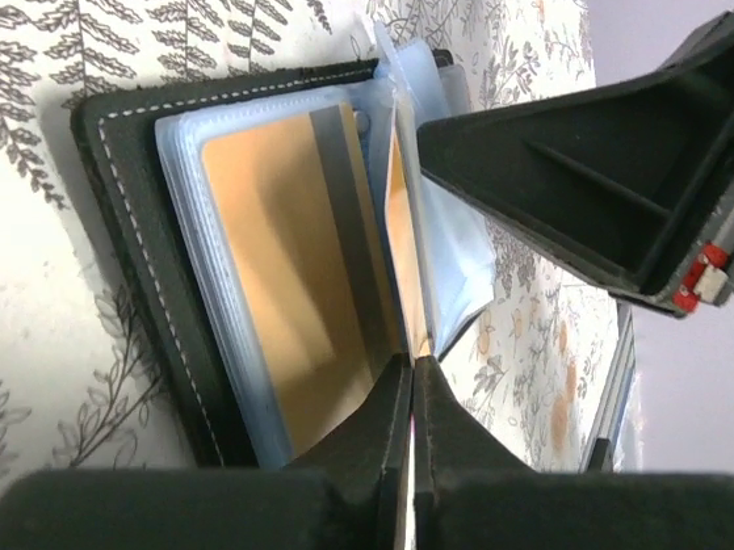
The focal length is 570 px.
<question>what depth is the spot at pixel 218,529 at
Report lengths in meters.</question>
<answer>About 0.03 m from the camera.</answer>
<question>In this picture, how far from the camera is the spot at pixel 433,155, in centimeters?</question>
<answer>That's 17 cm.</answer>
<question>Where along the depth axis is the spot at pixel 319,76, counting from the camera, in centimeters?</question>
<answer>That's 15 cm.</answer>
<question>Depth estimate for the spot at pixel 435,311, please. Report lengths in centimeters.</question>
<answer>Estimated at 19 cm.</answer>
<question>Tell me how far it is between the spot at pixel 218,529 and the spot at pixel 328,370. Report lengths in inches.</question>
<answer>Just about 4 in.</answer>
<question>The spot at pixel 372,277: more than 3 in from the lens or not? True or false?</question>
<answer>True</answer>
